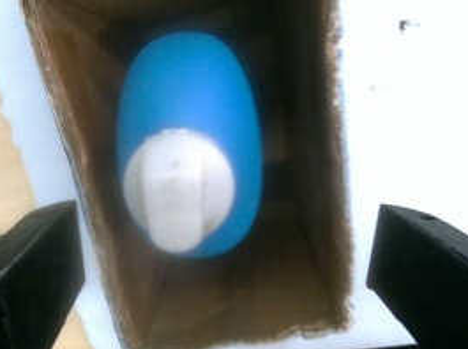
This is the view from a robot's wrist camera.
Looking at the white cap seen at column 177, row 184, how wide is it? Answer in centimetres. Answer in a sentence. The white cap seen at column 177, row 184 is approximately 3.0 cm in width.
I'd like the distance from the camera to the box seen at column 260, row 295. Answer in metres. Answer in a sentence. The box seen at column 260, row 295 has a depth from the camera of 0.189 m.
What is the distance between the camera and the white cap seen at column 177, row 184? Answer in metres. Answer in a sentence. From the lens, the white cap seen at column 177, row 184 is about 0.100 m away.
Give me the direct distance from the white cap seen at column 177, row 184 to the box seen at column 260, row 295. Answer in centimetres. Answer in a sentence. The Euclidean distance from the white cap seen at column 177, row 184 to the box seen at column 260, row 295 measures 10.9 cm.
